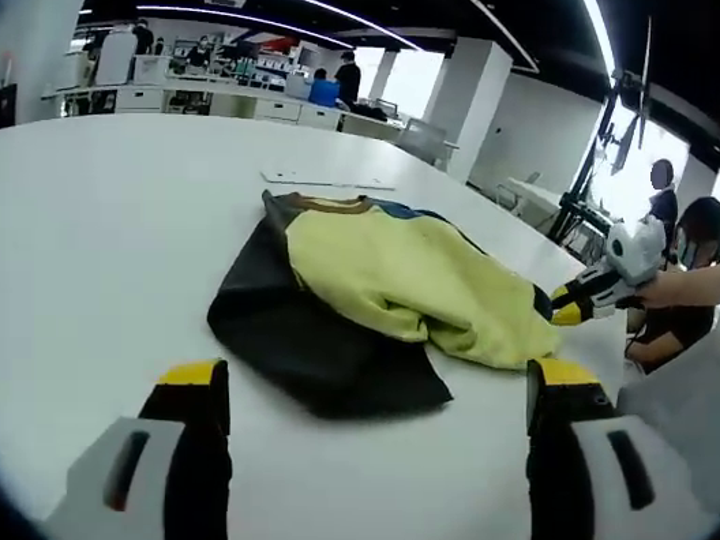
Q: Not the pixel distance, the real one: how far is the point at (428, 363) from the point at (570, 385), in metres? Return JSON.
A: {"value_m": 0.15}
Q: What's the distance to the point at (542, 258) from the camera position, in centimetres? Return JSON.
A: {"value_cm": 56}
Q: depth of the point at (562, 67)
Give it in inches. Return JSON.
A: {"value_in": 110}
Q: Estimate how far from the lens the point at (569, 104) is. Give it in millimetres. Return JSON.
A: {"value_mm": 3224}
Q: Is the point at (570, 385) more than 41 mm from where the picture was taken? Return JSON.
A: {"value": true}
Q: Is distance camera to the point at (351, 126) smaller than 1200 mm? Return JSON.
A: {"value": false}
